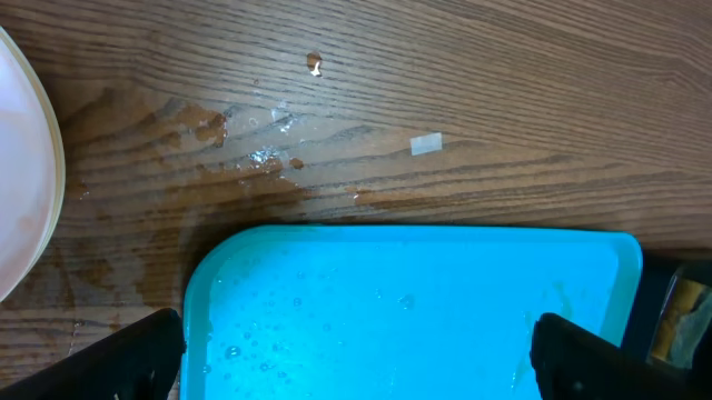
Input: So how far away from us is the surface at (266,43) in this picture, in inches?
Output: About 8.1 inches
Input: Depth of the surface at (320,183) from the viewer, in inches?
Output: About 9.3 inches
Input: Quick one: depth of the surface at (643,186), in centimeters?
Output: About 36.0 centimeters
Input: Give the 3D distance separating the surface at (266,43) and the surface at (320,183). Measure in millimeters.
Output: About 89 millimeters
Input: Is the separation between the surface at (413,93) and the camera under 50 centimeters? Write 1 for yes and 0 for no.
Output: 1
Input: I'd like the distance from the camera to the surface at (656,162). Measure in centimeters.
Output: About 36.0 centimeters
